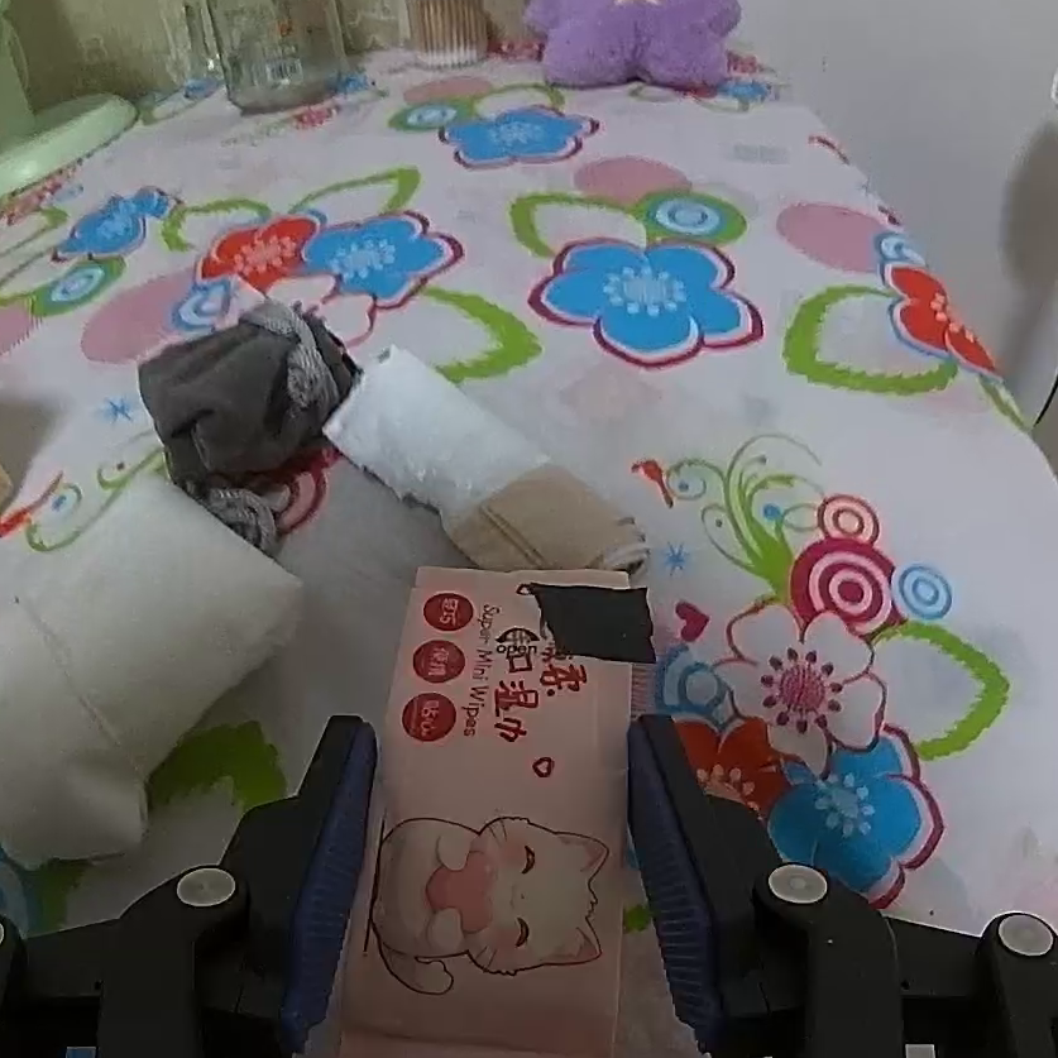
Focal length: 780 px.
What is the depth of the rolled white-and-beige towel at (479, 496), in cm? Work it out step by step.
Physical span ≈ 3.2 cm
Edges: (449, 537), (524, 436)
Span in the image = √((524 − 449)² + (537 − 436)²) = 126 px
Depth = focal length × physical span / span in the image = 780 × 3.2 / 126 = 19.8 cm
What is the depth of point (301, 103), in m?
0.446
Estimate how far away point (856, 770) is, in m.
0.147
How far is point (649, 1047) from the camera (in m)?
0.117
